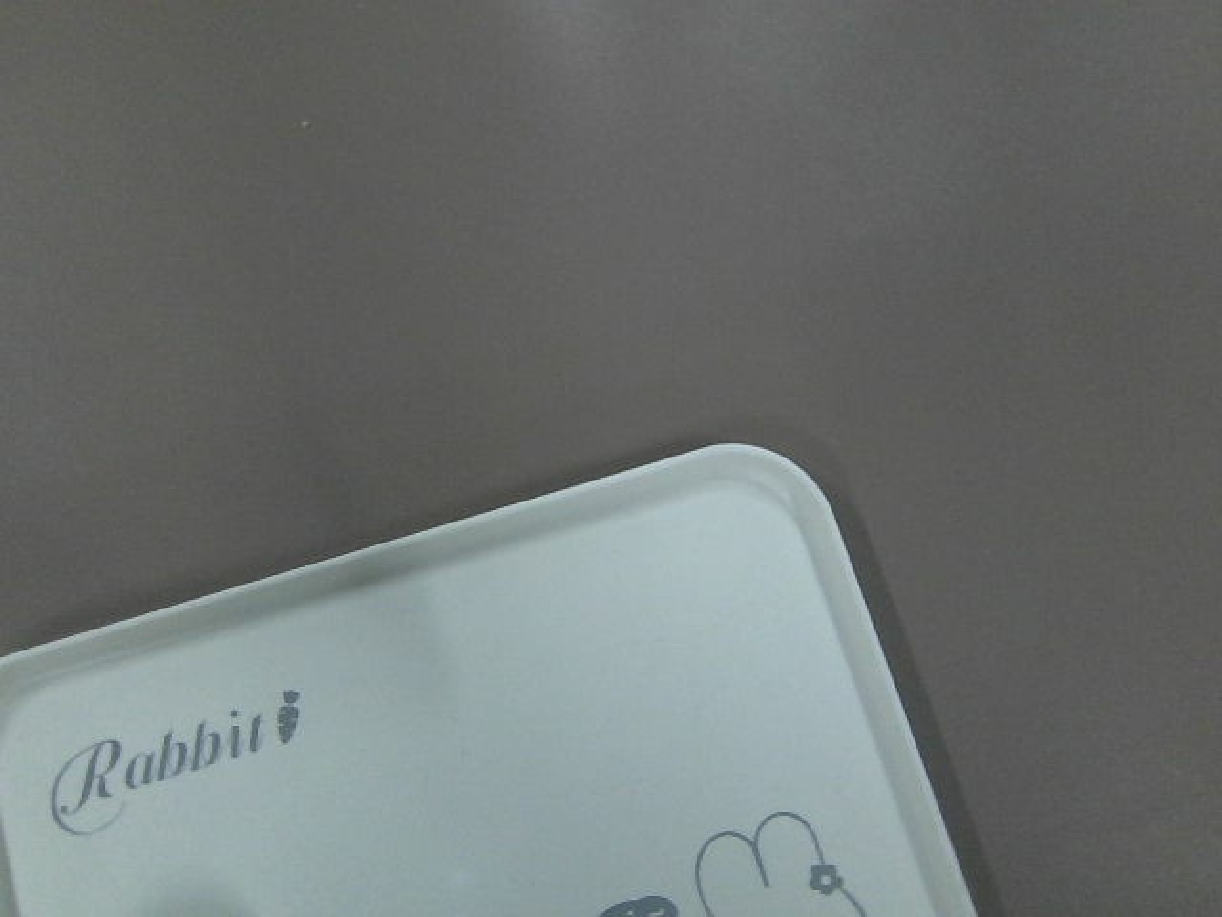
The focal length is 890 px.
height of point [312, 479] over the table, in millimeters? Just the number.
0
